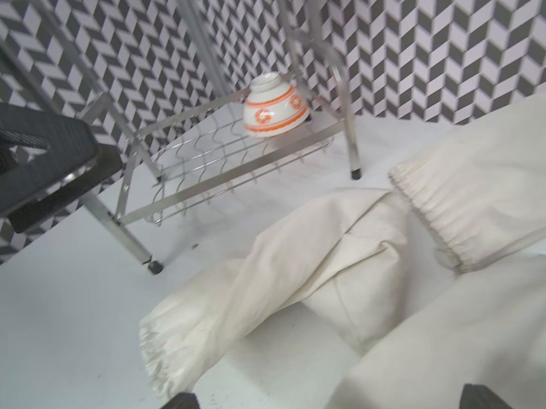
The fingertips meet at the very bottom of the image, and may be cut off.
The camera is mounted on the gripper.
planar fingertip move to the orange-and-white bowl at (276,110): 54 mm to the left / 71 mm up
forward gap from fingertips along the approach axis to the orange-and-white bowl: 417 mm
